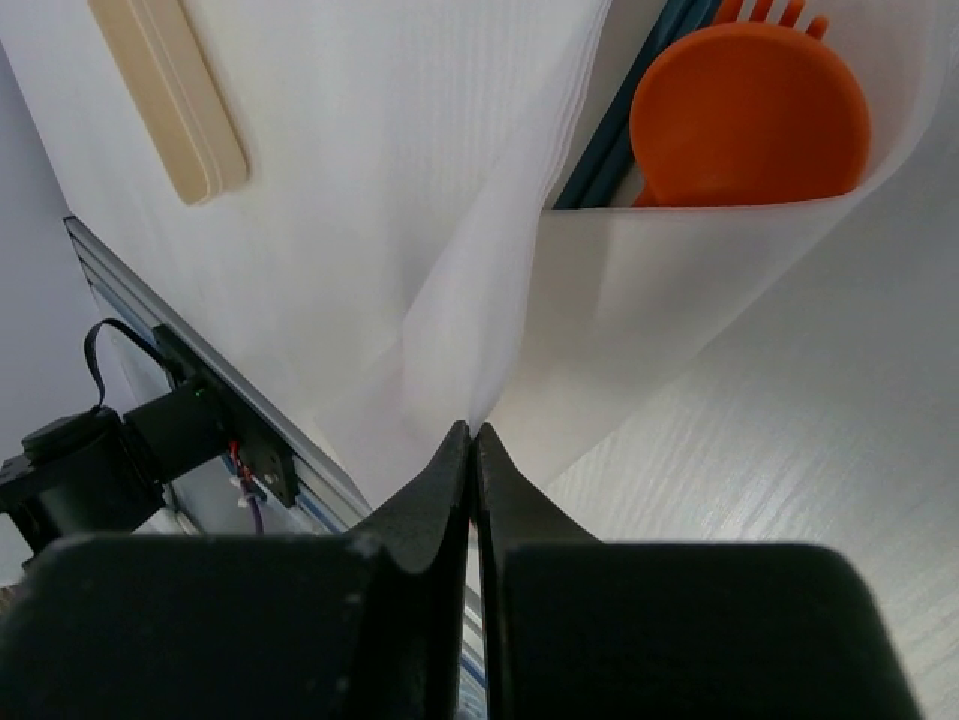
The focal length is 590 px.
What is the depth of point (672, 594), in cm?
3.1
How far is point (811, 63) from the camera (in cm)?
9.4
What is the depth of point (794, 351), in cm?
13.2
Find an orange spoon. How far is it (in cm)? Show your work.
Location: (751, 116)
Edges: (633, 106), (864, 98)
Apparent size = √((864 − 633)² + (106 − 98)²) = 231 px
Actual size ≈ 3.9 cm
Distance from the camera = focal length × actual size / apparent size = 590 × 3.9 / 231 = 10.0 cm
